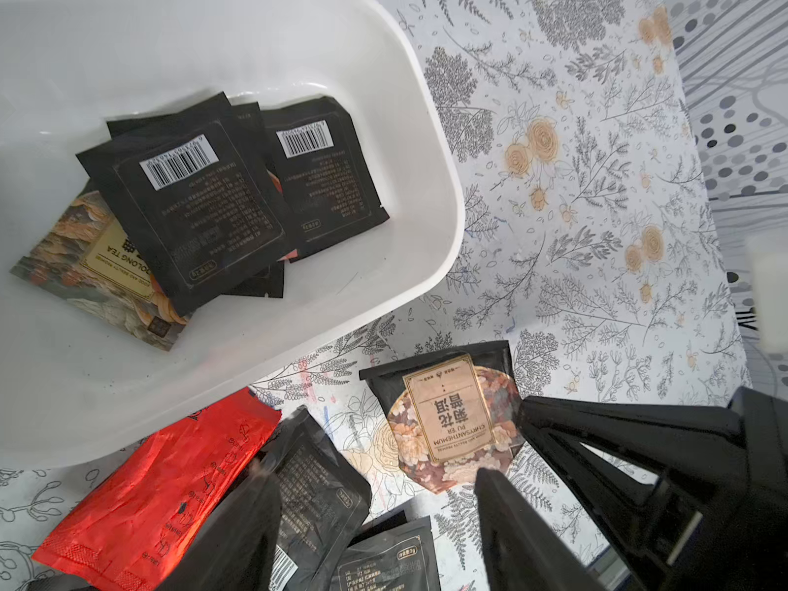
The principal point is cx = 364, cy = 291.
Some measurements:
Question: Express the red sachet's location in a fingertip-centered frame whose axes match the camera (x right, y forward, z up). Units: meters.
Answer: (-0.115, 0.057, -0.054)

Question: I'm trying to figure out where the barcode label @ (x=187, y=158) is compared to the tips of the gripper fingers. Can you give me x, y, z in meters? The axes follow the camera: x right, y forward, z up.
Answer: (-0.098, 0.082, 0.120)

